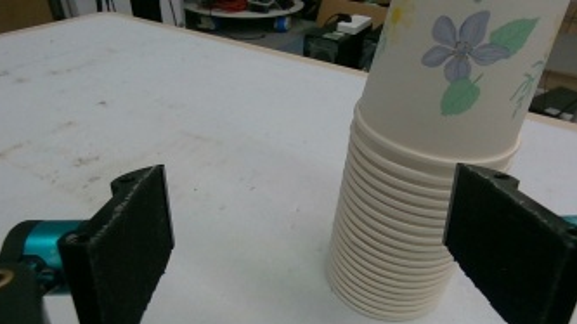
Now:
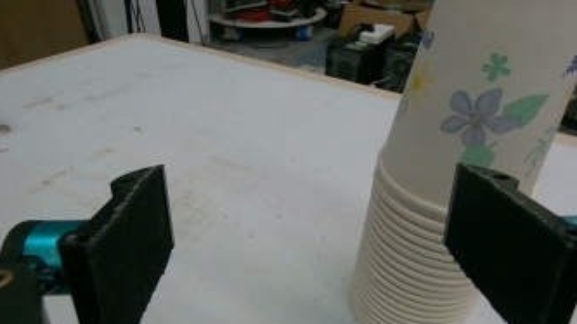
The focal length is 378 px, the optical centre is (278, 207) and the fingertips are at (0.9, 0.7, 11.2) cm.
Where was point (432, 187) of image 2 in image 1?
[414, 132]
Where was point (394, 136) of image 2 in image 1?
[372, 80]
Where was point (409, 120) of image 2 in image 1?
[389, 58]
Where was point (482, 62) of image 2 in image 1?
out of view
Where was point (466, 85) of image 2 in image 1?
[450, 10]
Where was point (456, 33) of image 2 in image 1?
out of view
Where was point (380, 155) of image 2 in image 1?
[357, 106]
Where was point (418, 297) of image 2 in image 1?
[398, 259]
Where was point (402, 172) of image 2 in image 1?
[382, 118]
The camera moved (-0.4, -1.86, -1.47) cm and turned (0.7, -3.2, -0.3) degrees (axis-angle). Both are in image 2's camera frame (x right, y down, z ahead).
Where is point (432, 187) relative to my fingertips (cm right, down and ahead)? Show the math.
Match in image 1: (414, 132)
Lens distortion: small
Without the rotation = (414, 132) rotated by (-0.7, 3.2, 0.3) degrees = (438, 136)
Shift in y = 136 − 187 = -51 px
Pixels from centre = 136 − 207 = -71 px
Depth = (focal length × move down − pixels from centre × move ahead) / shift = (378 × (-1.86) − (-71) × (-1.47)) / (-51) = (-703.08 − 104.37) / (-51) = -807.45 / (-51) = 15.8 cm
Right of the camera = (x − centre x) × depth / focal length = (432 − 278) × 15.8 / 378 = 6.4 cm
Down from the camera = (y − centre y) × depth / focal length = (187 − 207) × 15.8 / 378 = -0.8 cm
From the fingertips = (right, down, depth) − fingertips = (6.4, -0.8, 15.8) − (0.9, 0.7, 11.2) = (5.5, -1.5, 4.6) cm
Between the fingers? no
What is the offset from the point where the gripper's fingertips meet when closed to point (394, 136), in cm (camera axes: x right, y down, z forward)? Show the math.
Match in image 1: (372, 80)
Lens distortion: small
Without the rotation = (372, 80) rotated by (-0.7, 3.2, 0.3) degrees = (395, 84)
Shift in y = 84 − 136 = -52 px
Pixels from centre = 84 − 207 = -123 px
Depth = (focal length × move down − pixels from centre × move ahead) / shift = (378 × (-1.86) − (-123) × (-1.47)) / (-52) = (-703.08 − 180.81) / (-52) = -883.89 / (-52) = 17.0 cm
Right of the camera = (x − centre x) × depth / focal length = (394 − 278) × 17.0 / 378 = 5.2 cm
Down from the camera = (y − centre y) × depth / focal length = (136 − 207) × 17.0 / 378 = -3.2 cm
From the fingertips = (right, down, depth) − fingertips = (5.2, -3.2, 17.0) − (0.9, 0.7, 11.2) = (4.3, -3.9, 5.8) cm
Between the fingers? no
